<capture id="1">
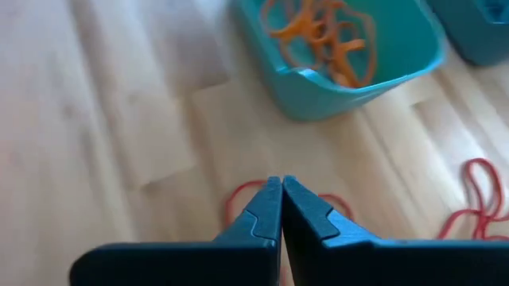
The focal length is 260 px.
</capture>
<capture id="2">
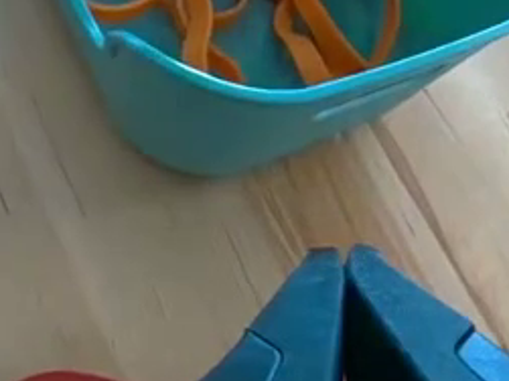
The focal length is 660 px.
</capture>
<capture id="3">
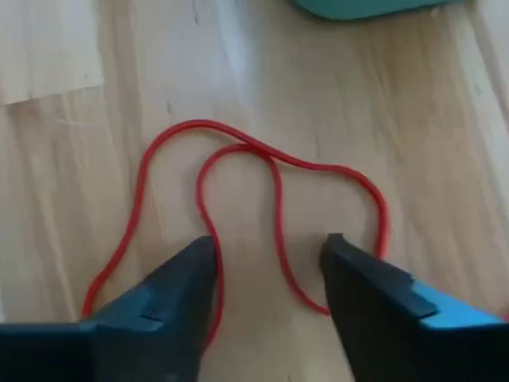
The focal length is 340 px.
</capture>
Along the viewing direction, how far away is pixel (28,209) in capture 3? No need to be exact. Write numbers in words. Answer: one hundred two millimetres
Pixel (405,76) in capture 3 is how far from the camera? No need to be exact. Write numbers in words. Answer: one hundred sixteen millimetres
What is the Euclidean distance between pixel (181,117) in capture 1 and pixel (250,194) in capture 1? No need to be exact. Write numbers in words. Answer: sixty-seven millimetres
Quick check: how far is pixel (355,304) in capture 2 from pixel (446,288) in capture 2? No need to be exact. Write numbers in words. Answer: ninety-six millimetres
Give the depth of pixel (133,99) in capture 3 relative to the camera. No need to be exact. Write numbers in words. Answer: one hundred nine millimetres
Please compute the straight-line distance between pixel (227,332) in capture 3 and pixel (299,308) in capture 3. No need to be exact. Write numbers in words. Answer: twenty-three millimetres
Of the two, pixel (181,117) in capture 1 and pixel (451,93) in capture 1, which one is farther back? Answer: pixel (451,93) in capture 1
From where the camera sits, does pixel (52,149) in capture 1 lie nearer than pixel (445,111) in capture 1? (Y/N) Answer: Y
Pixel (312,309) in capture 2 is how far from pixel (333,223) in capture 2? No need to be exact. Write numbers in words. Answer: ninety millimetres
